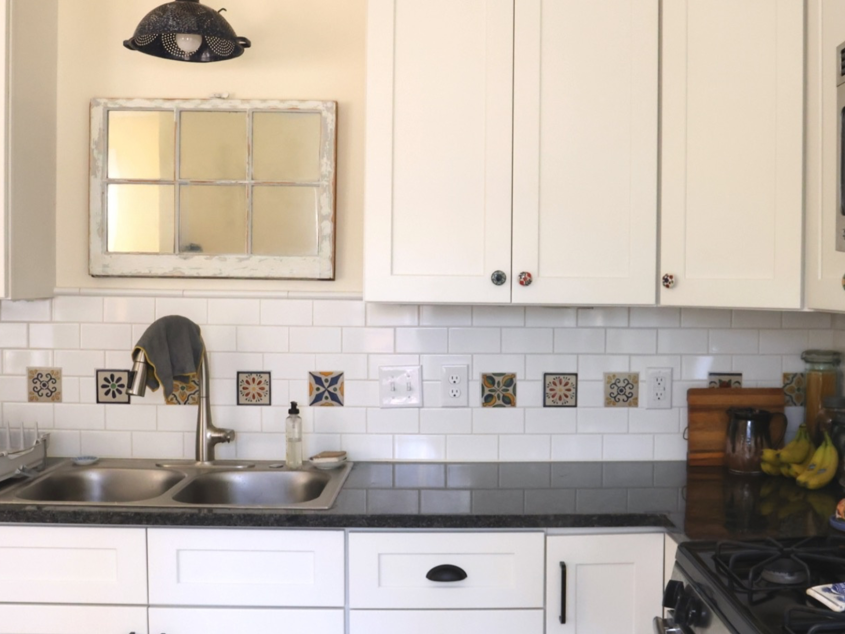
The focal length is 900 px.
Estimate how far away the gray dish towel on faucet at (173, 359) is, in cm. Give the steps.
Endpoints: (151, 367), (199, 326)
Physical size ≈ 17.6 cm
Apparent size = sqrt((199 - 151)^2 + (367 - 326)^2) = 63 px
Depth = focal length * physical size / apparent size = 900 * 17.6 / 63 = 251.4 cm
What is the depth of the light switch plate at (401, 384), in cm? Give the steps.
Endpoints: (379, 386), (422, 386)
Physical size ≈ 12.6 cm
Apparent size = 422 - 379 = 43 px
Depth = focal length * physical size / apparent size = 900 * 12.6 / 43 = 263.7 cm
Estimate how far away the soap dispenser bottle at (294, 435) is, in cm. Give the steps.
Endpoints: (294, 401), (294, 469)
Physical size ≈ 19.3 cm
Apparent size = 469 - 401 = 68 px
Depth = focal length * physical size / apparent size = 900 * 19.3 / 68 = 255.4 cm
